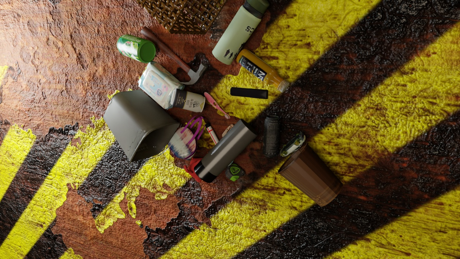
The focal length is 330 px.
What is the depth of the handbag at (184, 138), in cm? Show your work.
Opposite edges: (196, 116), (179, 158)
Physical span across the view ≈ 16.9 cm
Span in pixels = √((196 − 179)² + (158 − 116)²) = 45 px
Distance = focal length × physical span / span in pixels = 330 × 16.9 / 45 = 123.9 cm
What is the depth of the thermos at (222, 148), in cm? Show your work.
Opposite edges: (248, 127), (200, 178)
Physical span across the view ≈ 24.3 cm
Span in pixels = √((248 − 200)² + (178 − 127)²) = 70 px
Distance = focal length × physical span / span in pixels = 330 × 24.3 / 70 = 114.6 cm
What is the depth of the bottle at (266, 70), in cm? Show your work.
Opposite edges: (239, 53), (286, 88)
Physical span across the view ≈ 19.1 cm
Span in pixels = √((286 − 239)² + (88 − 53)²) = 59 px
Distance = focal length × physical span / span in pixels = 330 × 19.1 / 59 = 106.8 cm
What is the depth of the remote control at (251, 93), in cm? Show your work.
Opposite edges: (230, 91), (268, 94)
Physical span across the view ≈ 12.9 cm
Span in pixels = √((268 − 230)² + (94 − 91)²) = 38 px
Distance = focal length × physical span / span in pixels = 330 × 12.9 / 38 = 112.0 cm
